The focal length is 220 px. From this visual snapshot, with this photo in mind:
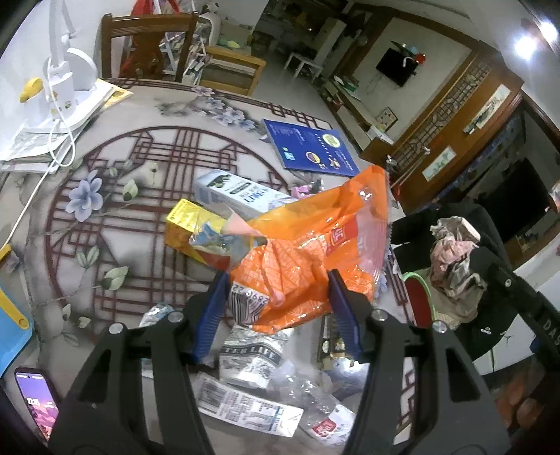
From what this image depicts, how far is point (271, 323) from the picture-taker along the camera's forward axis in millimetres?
105

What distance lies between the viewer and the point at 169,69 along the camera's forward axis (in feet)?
2.307

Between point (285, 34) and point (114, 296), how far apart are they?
19.394 feet

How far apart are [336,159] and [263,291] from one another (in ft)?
1.704

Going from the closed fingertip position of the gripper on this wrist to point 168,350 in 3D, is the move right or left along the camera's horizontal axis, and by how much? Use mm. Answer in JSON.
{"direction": "left", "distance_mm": 36}

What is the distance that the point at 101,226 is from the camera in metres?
0.221

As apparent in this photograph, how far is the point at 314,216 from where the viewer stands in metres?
0.113

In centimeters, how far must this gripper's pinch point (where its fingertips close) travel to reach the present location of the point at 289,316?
3.0

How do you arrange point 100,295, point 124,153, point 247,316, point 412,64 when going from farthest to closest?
point 412,64 → point 124,153 → point 100,295 → point 247,316

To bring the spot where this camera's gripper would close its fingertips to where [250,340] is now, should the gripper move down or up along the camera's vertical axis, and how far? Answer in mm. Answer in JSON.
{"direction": "down", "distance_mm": 98}

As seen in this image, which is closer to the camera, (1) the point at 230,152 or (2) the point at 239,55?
(1) the point at 230,152

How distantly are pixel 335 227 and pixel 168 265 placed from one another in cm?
22.1

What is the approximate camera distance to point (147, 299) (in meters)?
0.207

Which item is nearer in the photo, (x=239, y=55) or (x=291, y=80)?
(x=239, y=55)

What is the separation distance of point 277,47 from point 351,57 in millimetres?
2098

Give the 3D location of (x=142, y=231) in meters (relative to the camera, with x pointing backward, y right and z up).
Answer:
(-0.249, -0.183, -0.016)

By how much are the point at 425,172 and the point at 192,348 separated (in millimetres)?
2676

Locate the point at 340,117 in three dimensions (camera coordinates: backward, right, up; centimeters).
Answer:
(-291.4, 93.9, 154.6)

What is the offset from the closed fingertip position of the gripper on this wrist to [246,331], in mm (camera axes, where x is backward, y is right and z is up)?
(-87, -36, -91)

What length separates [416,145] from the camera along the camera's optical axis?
6.890 ft

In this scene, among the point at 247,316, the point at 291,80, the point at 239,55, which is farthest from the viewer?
the point at 291,80

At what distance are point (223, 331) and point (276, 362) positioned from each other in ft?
0.242

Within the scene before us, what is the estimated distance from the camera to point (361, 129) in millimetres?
2530

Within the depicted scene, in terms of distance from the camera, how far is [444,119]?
5.537 feet

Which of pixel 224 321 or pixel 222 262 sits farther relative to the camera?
pixel 224 321

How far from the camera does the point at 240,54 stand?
1475mm

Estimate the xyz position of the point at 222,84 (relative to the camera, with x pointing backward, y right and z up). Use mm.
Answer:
(-1677, -525, 1262)
